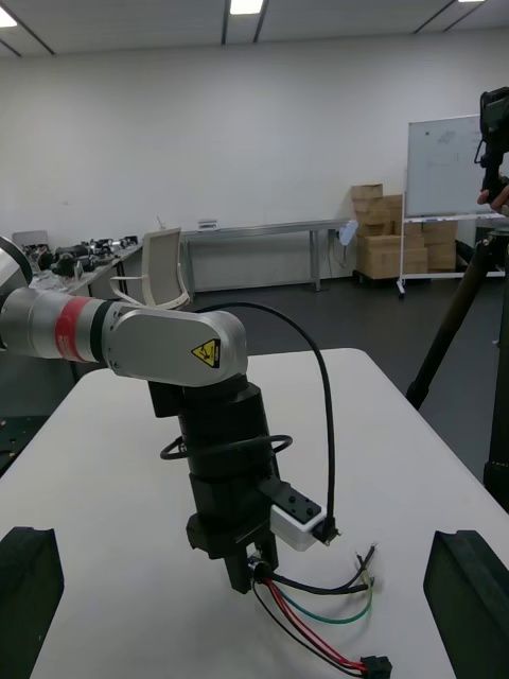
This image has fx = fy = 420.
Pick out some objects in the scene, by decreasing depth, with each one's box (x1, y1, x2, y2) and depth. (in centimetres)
cardboard box: [356, 221, 392, 238], 458.2 cm
cardboard box: [356, 210, 390, 226], 452.8 cm
cardboard box: [427, 241, 456, 272], 450.6 cm
cardboard box: [356, 241, 428, 280], 449.7 cm
cardboard box: [353, 197, 388, 214], 448.3 cm
cardboard box: [384, 194, 403, 212], 444.6 cm
grey metal table: [181, 220, 349, 299], 444.1 cm
cardboard box: [361, 234, 425, 251], 443.8 cm
cardboard box: [351, 184, 383, 199], 443.7 cm
cardboard box: [422, 221, 458, 246], 443.0 cm
cardboard box: [394, 220, 422, 238], 440.8 cm
beige office chair: [12, 230, 49, 248], 420.4 cm
whiteboard: [405, 116, 490, 217], 397.1 cm
beige office chair: [110, 228, 189, 310], 283.3 cm
grey metal table: [31, 243, 142, 296], 251.4 cm

